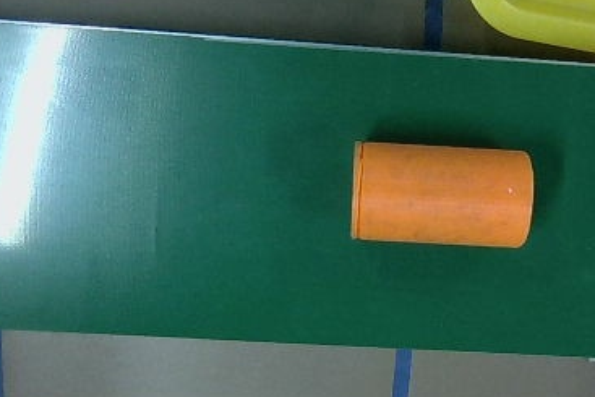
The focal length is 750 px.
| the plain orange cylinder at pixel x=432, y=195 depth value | 33.2 cm |
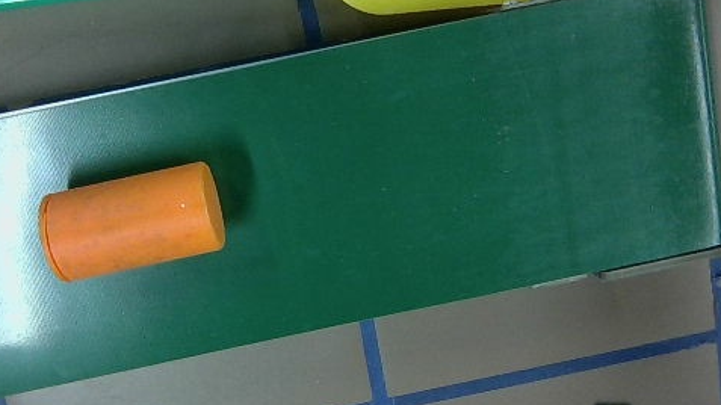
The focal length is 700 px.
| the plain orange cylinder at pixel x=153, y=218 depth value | 33.7 cm |
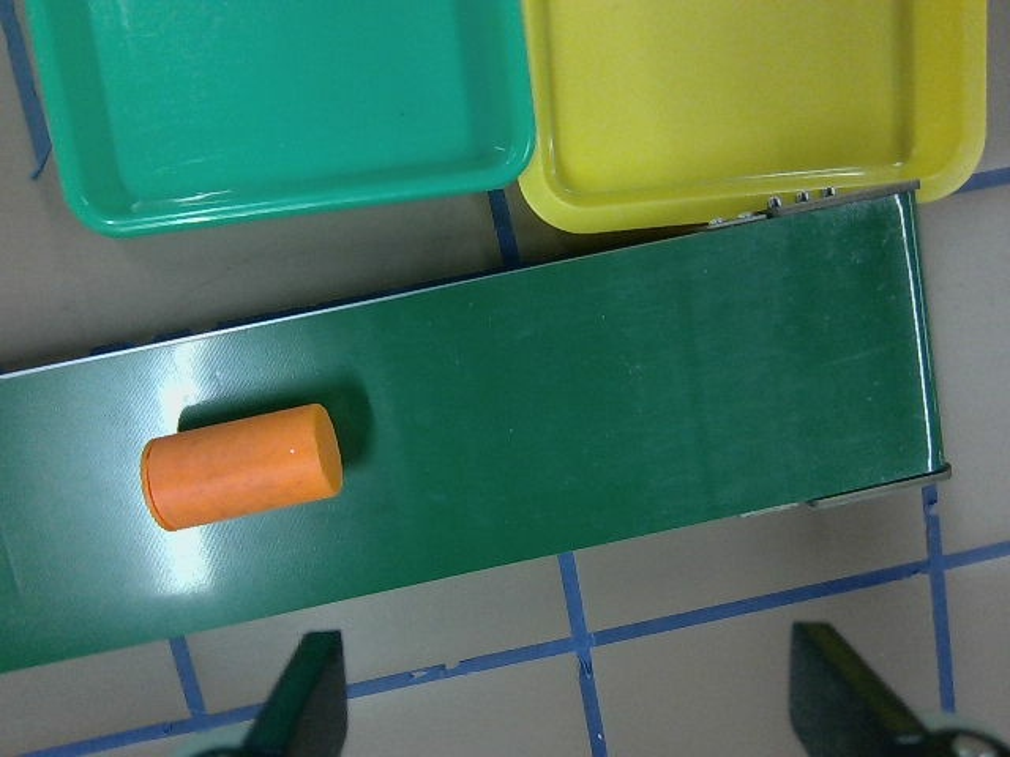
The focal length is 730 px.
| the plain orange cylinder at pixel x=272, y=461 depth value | 33.5 cm |
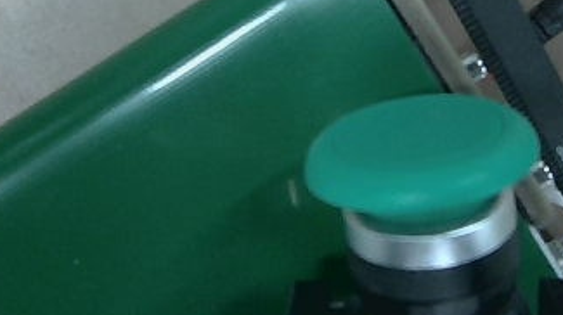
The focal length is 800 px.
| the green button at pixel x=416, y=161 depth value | 13.1 cm |
